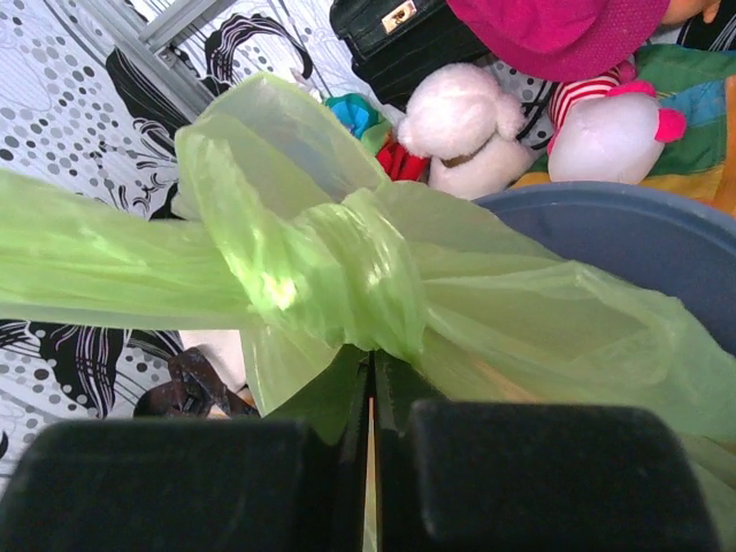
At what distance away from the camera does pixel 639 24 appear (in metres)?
0.424

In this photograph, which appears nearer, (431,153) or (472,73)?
(472,73)

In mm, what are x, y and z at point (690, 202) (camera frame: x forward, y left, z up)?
(184, -134, 33)

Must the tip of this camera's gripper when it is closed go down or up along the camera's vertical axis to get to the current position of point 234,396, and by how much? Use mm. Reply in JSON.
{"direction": "down", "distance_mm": 139}

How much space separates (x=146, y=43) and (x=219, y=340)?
480 mm

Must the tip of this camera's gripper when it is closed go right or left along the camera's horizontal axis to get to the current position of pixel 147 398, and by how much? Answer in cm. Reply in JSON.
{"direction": "left", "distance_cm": 32.2}

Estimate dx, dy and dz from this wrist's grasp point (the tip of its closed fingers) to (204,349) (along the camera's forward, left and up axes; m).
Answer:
(0.499, 0.241, -0.079)

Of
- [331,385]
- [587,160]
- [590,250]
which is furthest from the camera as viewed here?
[587,160]

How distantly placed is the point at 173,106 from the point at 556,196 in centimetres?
73.2

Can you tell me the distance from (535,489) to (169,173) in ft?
2.691

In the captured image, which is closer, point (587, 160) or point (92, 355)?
point (587, 160)

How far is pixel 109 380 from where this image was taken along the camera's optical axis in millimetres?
636

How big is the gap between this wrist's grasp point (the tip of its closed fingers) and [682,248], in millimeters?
151

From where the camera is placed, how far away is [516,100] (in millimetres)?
533

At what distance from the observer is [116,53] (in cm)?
68.9

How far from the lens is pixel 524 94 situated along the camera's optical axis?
606 millimetres

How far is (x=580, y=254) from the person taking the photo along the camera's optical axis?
0.247m

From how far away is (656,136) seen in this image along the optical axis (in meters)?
0.444

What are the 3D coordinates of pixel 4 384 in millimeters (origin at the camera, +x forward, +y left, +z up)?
(538, 446, -125)

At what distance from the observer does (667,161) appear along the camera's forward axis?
0.472 metres

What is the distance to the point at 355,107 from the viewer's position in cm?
67.5

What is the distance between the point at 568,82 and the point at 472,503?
22.87 inches

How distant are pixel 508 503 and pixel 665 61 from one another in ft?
2.018

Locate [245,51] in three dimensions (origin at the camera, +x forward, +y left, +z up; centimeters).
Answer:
(68.1, 19.1, 35.5)

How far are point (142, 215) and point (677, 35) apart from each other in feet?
2.481

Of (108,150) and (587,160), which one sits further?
(108,150)

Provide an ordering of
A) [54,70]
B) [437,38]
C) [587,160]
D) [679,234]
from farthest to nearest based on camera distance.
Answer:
[54,70]
[437,38]
[587,160]
[679,234]
